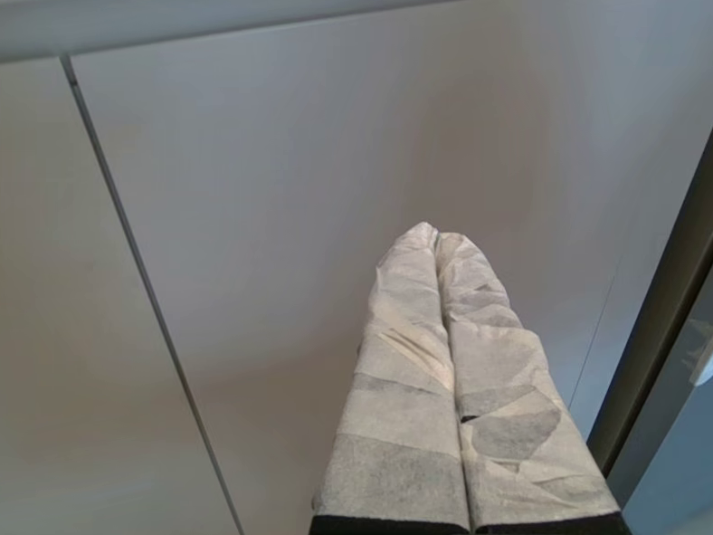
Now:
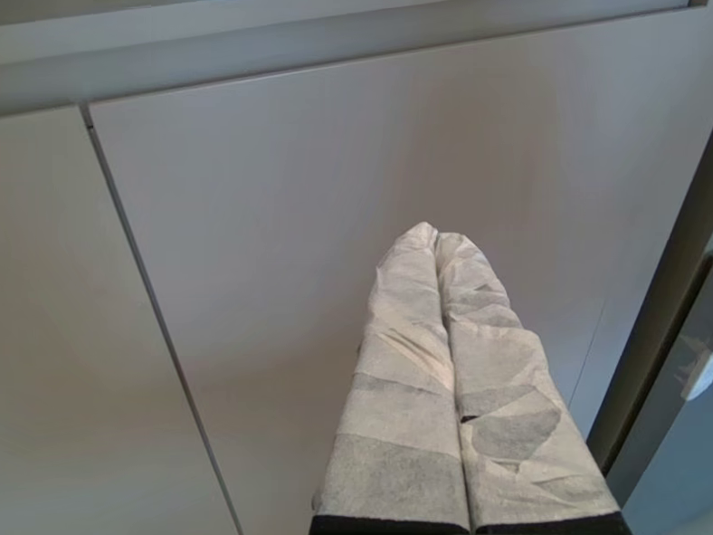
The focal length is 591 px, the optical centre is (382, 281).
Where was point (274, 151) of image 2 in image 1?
[268, 111]
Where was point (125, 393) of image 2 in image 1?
[114, 371]
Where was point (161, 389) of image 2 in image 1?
[152, 368]
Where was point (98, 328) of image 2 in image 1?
[84, 300]
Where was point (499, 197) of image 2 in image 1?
[504, 168]
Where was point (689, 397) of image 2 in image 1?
[697, 383]
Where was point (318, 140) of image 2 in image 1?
[315, 100]
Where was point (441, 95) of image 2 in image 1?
[443, 54]
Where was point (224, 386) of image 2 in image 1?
[218, 365]
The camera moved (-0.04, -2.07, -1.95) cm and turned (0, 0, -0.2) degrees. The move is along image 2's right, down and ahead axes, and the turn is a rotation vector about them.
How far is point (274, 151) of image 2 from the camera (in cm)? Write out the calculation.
Match in image 1: (268, 111)
Lens distortion: small
With the camera's turn undone = (268, 111) rotated by (0, 0, 0.2) degrees = (269, 111)
Disparity in y = 111 - 151 = -40 px
Pixels from centre = 111 - 281 = -170 px
Depth = (focal length × move down - pixels from centre × move ahead) / disparity = (591 × (-2.07) - (-170) × (-1.95)) / (-40) = (-1223.37 - 331.5) / (-40) = -1554.87 / (-40) = 38.9 cm
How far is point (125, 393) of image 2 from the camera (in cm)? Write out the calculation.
Match in image 1: (114, 371)
Lens distortion: small
With the camera's turn undone = (114, 371) rotated by (0, 0, 0.2) degrees = (114, 370)
Disparity in y = 370 - 393 = -23 px
Pixels from centre = 370 - 281 = 89 px
Depth = (focal length × move down - pixels from centre × move ahead) / disparity = (591 × (-2.07) - 89 × (-1.95)) / (-23) = (-1223.37 - (-173.55)) / (-23) = -1049.82 / (-23) = 45.6 cm
